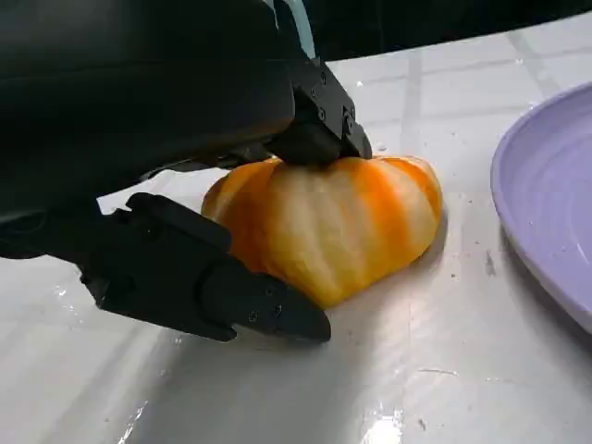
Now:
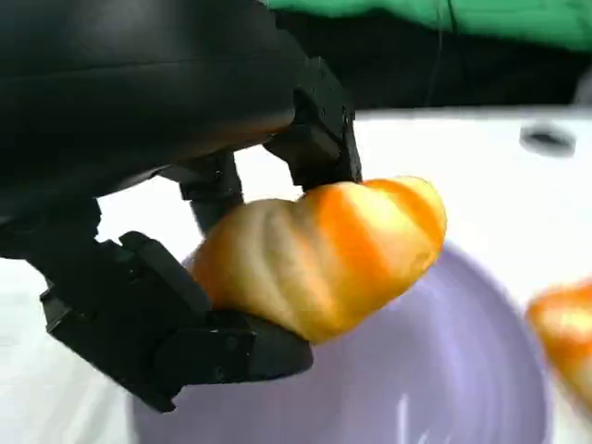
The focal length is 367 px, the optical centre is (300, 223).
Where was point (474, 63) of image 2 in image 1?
out of view
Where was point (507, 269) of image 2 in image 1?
out of view
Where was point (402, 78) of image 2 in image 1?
out of view
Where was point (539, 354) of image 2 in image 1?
out of view
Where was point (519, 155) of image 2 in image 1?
out of view
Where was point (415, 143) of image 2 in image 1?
out of view
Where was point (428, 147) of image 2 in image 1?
out of view
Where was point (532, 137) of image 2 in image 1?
out of view
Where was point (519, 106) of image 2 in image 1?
out of view
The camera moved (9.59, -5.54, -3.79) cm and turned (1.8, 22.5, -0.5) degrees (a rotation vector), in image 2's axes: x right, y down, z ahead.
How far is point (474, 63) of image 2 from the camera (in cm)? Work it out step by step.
Same point in image 1: out of view, so can't triangulate
Depth by eye ~ 63.0 cm
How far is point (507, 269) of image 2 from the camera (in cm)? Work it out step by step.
Same point in image 1: out of view, so can't triangulate
Depth by eye ~ 25.5 cm
